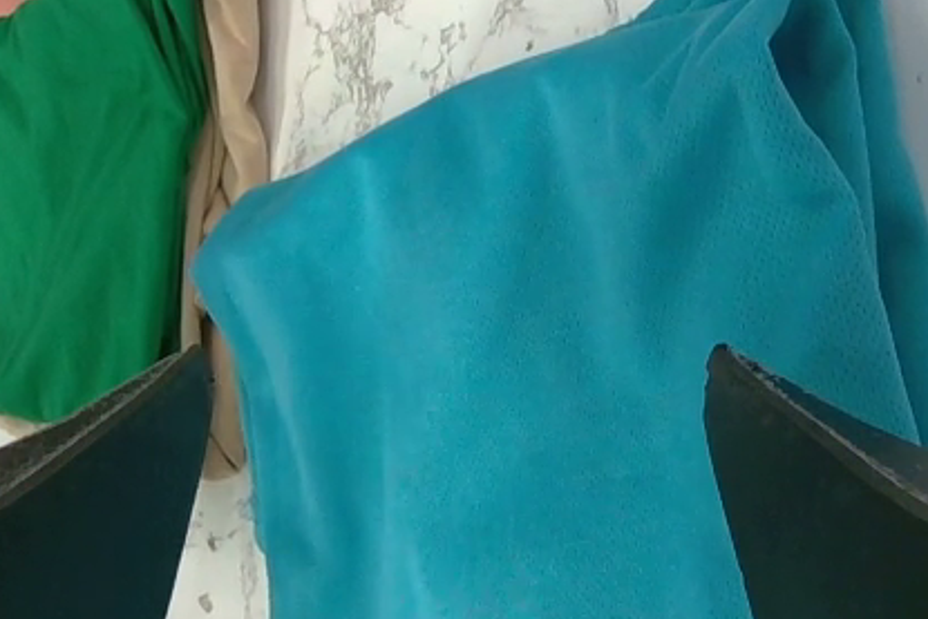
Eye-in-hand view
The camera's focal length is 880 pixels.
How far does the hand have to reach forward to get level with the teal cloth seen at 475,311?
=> 5.4 cm
